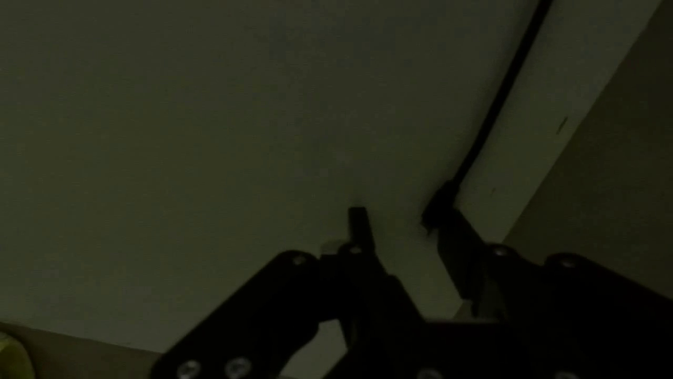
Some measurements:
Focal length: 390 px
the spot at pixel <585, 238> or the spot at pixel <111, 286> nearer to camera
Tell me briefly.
Looks like the spot at pixel <585, 238>.
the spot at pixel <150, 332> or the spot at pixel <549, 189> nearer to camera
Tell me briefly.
Looks like the spot at pixel <549, 189>.
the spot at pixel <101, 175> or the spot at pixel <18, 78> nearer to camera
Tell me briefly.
Looks like the spot at pixel <18, 78>.
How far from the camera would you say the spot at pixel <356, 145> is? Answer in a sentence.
It's 15.5 centimeters away.
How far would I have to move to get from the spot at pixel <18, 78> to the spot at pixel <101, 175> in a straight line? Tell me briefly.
Close to 4.7 centimeters.
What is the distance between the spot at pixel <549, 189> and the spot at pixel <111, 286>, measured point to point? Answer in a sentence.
It's about 22.5 centimeters.
